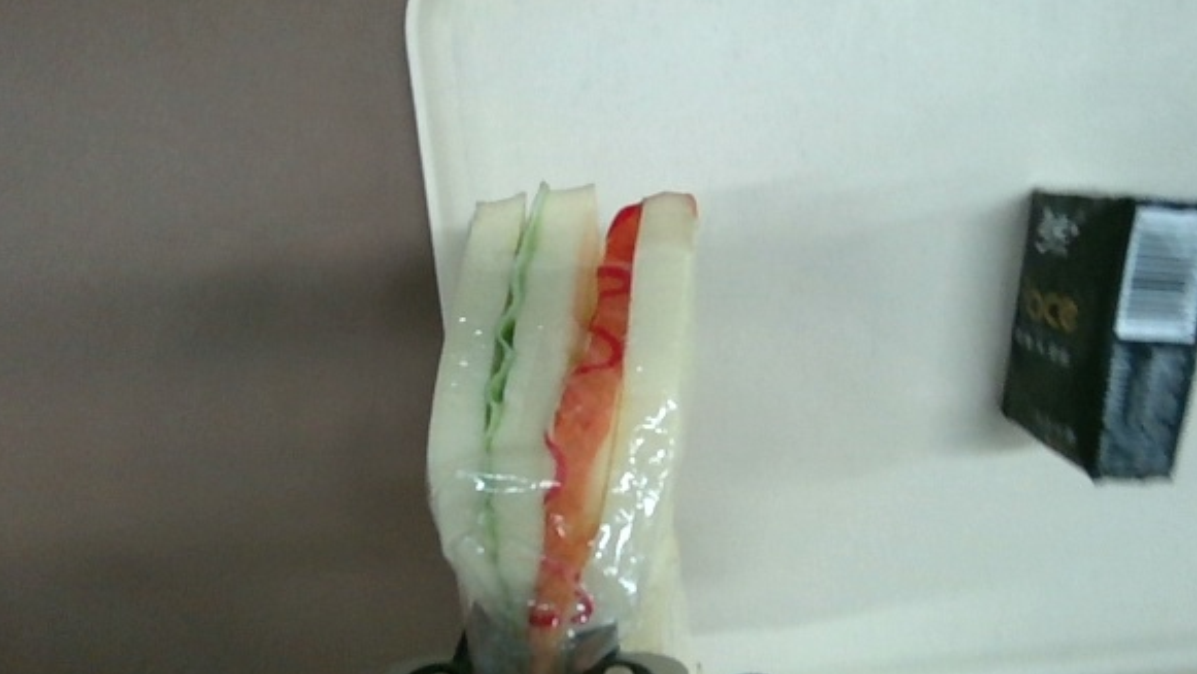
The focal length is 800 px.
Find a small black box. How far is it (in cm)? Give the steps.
Pixel: (1111, 334)
Edges: (1087, 472), (1127, 196)
Size in pixels = sqrt((1127 - 1087)**2 + (472 - 196)**2) = 279 px
Physical size ~ 7.1 cm
Distance = focal length * physical size / size in pixels = 800 * 7.1 / 279 = 20.4 cm
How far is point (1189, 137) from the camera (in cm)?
24.8
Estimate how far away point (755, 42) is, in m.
0.240
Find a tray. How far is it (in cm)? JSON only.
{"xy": [856, 64], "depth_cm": 24.2}
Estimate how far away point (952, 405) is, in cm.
26.0
